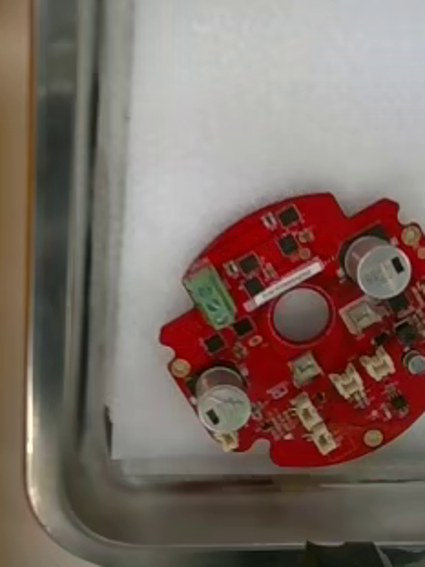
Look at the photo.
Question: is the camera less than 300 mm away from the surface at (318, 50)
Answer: Yes

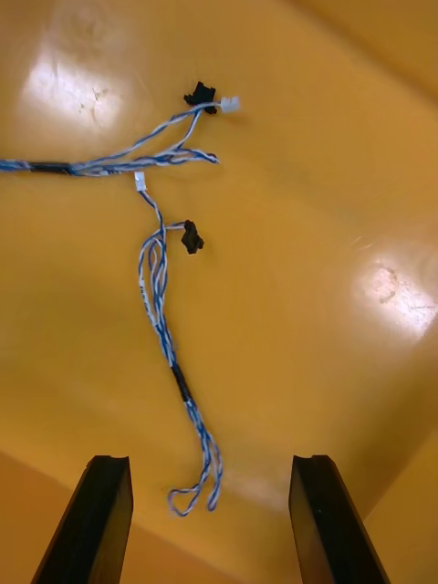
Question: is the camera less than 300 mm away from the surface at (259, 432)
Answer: Yes

